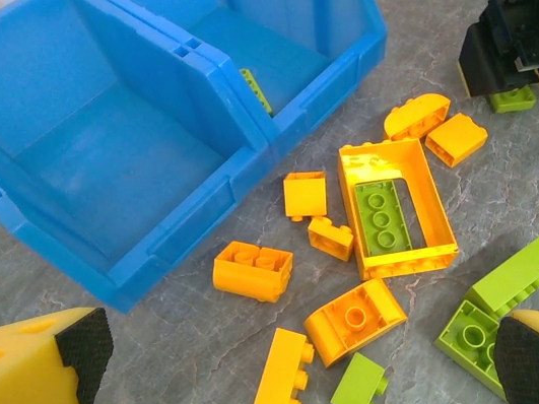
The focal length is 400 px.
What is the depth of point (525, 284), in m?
0.247
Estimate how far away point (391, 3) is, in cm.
45.2
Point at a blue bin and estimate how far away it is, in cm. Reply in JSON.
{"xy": [232, 138], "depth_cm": 30.5}
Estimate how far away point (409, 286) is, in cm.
28.4
